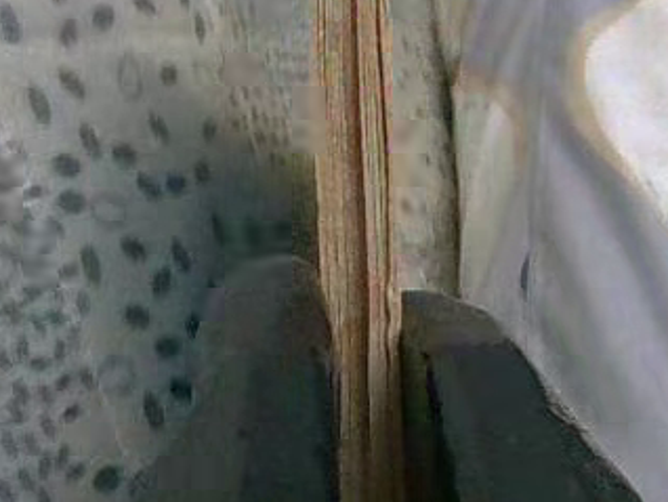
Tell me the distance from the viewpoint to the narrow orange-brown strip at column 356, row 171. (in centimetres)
9.9
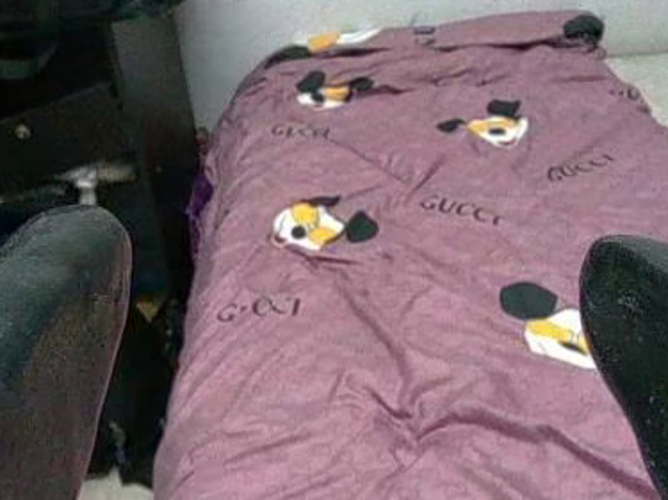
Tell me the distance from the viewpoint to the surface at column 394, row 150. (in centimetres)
100.3
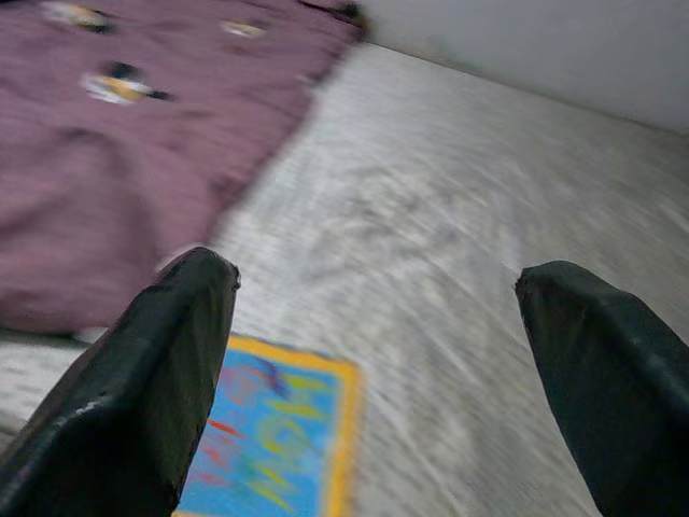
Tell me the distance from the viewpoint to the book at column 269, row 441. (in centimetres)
33.6
